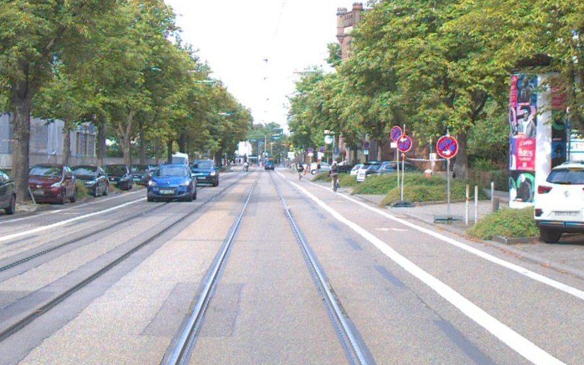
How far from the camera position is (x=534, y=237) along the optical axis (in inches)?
892

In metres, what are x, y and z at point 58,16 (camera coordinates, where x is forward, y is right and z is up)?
(34.82, -7.62, 5.13)

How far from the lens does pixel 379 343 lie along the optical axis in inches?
362

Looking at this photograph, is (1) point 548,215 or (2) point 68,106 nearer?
(1) point 548,215

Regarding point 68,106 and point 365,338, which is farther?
point 68,106

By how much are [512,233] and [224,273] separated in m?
9.65

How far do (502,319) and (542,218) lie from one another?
11426mm

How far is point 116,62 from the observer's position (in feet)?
156

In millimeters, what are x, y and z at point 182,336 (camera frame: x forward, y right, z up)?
(9474, -967, -1290)

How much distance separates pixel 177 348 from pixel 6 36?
2519 centimetres

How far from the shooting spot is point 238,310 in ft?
36.9

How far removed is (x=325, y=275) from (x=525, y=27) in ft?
52.4

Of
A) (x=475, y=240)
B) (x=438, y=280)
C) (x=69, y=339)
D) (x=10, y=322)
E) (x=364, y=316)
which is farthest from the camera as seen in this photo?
(x=475, y=240)

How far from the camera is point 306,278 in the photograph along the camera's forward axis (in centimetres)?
1438

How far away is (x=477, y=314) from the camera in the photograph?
1135 cm

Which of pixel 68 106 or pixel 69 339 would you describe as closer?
pixel 69 339

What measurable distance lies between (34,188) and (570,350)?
111 ft

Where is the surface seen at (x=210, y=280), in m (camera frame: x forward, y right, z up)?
(14.22, -1.08, -1.23)

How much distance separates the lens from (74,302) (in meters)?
11.7

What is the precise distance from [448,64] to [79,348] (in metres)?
33.7

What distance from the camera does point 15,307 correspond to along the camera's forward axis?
443 inches

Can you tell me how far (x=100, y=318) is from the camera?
34.5 feet

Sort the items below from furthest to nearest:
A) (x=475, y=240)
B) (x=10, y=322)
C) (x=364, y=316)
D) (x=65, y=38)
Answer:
(x=65, y=38) → (x=475, y=240) → (x=364, y=316) → (x=10, y=322)
